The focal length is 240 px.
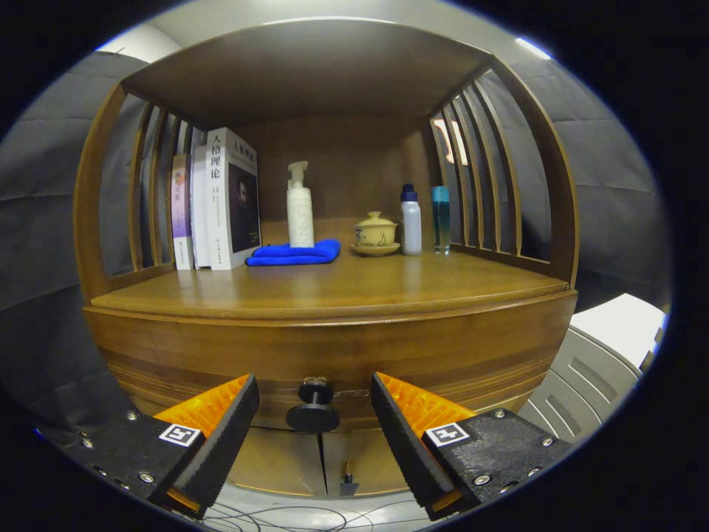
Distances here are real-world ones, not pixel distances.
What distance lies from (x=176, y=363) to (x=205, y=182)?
307 millimetres

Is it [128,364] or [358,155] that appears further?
[358,155]

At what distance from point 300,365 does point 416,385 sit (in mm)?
94

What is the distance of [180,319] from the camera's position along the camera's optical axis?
0.150 m

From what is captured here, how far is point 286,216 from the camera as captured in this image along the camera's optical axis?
0.493 metres

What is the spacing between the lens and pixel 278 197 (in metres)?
0.483

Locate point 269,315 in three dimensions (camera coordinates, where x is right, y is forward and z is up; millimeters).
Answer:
(-58, 159, -40)

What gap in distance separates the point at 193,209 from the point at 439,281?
0.367m

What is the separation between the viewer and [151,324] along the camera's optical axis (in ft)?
0.475

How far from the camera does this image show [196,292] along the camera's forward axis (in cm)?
20.5

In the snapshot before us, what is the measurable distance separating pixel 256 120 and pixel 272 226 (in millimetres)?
300

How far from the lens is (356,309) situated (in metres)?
0.164

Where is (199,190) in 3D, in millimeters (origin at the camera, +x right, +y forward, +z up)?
(-237, 308, 143)

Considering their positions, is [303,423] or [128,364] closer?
[303,423]

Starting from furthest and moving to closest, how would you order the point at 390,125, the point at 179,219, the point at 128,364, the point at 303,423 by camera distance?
the point at 390,125 > the point at 179,219 > the point at 128,364 > the point at 303,423

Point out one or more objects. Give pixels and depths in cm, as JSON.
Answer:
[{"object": "blue bottle", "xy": [440, 218], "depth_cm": 43.3}, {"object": "lidded tea bowl", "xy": [376, 233], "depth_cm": 39.5}, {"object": "folded blue cloth", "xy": [295, 254], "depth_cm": 35.3}, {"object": "table", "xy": [337, 291], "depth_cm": 20.5}, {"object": "white pump bottle", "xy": [299, 207], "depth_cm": 39.4}]

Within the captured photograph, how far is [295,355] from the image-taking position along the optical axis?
0.513 ft

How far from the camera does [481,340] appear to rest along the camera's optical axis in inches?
6.57
